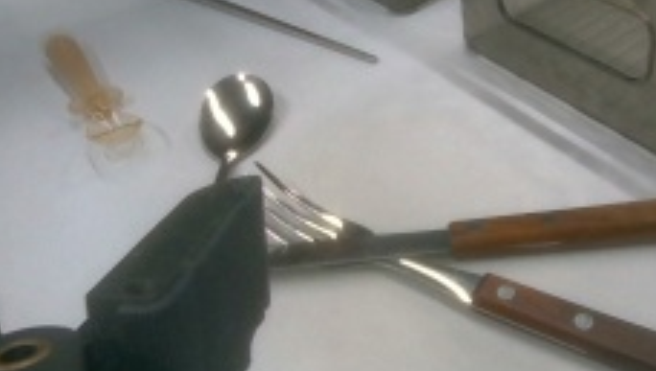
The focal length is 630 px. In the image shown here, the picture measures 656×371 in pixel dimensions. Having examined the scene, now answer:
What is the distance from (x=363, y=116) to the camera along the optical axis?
0.302m

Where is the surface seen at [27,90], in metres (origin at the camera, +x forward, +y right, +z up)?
(0.378, -0.167, 0.054)

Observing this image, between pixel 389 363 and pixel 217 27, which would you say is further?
pixel 217 27

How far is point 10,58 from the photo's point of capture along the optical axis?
1.343ft

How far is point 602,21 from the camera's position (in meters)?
0.239

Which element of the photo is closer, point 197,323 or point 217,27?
point 197,323

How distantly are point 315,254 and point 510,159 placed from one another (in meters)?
0.093

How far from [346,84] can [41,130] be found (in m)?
0.160

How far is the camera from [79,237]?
0.924 ft

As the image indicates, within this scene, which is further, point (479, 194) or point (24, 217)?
point (24, 217)

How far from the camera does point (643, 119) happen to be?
0.781ft

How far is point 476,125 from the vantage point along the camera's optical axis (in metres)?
0.281

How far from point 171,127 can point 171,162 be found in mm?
28

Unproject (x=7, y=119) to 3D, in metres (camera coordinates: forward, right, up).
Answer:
(0.360, -0.169, 0.036)

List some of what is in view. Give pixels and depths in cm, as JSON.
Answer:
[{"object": "crossed fork", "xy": [384, 245], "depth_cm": 23.4}]

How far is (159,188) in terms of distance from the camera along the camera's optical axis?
0.294 meters

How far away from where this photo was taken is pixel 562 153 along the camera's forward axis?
25.7cm

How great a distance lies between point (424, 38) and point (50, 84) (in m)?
0.214
